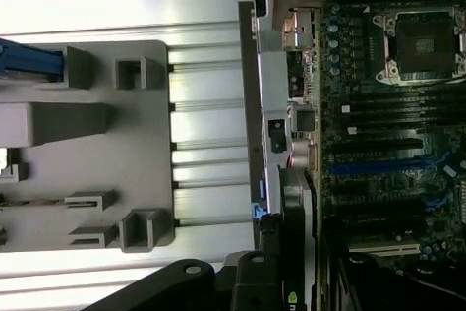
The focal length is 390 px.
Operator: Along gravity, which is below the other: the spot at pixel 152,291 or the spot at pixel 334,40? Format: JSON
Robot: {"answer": "spot at pixel 334,40"}
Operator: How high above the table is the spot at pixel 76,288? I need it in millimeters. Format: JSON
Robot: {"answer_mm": 0}
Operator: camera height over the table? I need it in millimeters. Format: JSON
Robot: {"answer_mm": 395}
